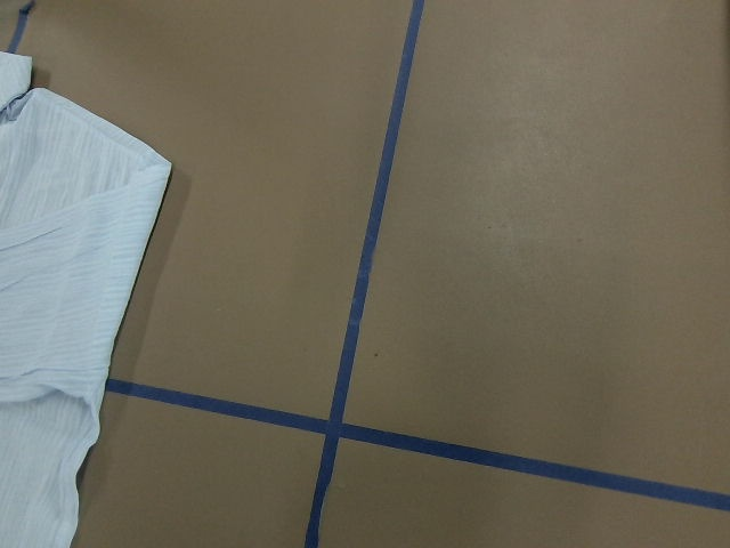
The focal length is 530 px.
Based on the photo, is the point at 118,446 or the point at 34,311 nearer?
the point at 118,446

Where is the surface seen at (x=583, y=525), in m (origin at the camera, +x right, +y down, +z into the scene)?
(0.140, 0.163, 0.340)

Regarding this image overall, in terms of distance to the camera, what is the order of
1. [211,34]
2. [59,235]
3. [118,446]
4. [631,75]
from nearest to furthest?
1. [118,446]
2. [631,75]
3. [59,235]
4. [211,34]

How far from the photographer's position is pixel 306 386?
39.1 centimetres

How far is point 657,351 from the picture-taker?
36.3cm

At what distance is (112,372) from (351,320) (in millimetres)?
195

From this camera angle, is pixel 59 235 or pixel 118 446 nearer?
pixel 118 446

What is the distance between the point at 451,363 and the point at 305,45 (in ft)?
1.024

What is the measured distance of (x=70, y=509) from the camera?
386 mm

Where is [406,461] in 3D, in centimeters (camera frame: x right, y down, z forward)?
(2.8, 13.1, 36.6)

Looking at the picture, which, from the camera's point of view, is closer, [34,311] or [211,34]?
[34,311]

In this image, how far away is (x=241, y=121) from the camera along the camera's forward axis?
1.527ft

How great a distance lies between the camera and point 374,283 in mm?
406

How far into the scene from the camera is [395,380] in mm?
383

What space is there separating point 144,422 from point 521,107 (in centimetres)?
38.7

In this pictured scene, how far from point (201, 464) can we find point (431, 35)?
397 millimetres

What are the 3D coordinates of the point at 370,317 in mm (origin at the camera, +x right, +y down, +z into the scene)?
(3, 34, 399)

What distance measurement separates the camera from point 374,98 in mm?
453

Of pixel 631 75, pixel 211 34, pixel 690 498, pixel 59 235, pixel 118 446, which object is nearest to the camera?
pixel 690 498

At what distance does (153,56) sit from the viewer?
0.500 m

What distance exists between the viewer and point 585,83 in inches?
16.83

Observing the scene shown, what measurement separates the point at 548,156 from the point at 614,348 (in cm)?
15.4
